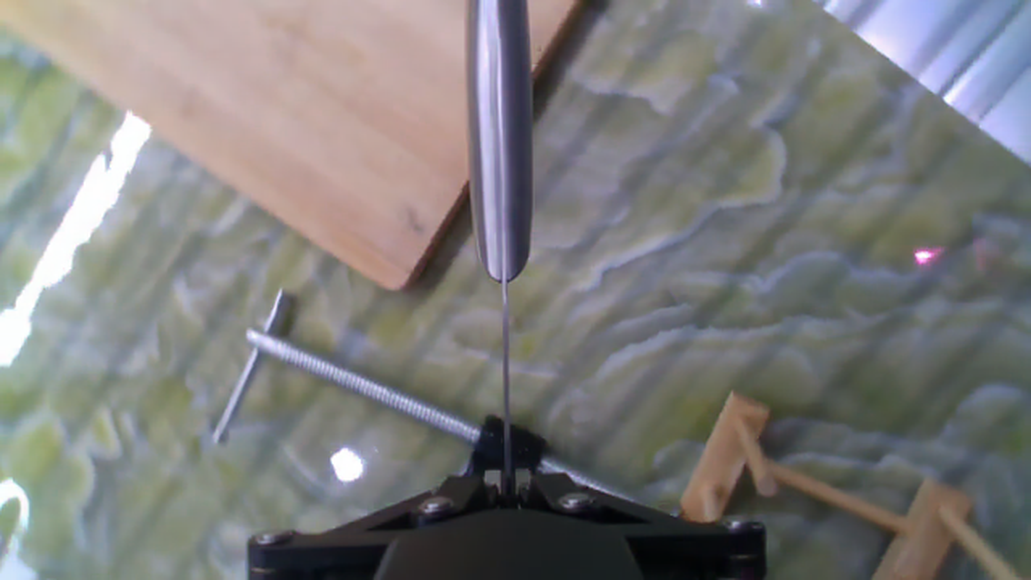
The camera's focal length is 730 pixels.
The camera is 42.7cm above the work surface.
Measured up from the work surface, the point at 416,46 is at 1.7cm.
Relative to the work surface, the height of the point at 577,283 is 0.0cm.
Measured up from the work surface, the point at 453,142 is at 1.6cm.
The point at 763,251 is 0.0cm above the work surface.
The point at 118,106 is 1.7cm above the work surface.
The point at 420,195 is 1.6cm above the work surface.
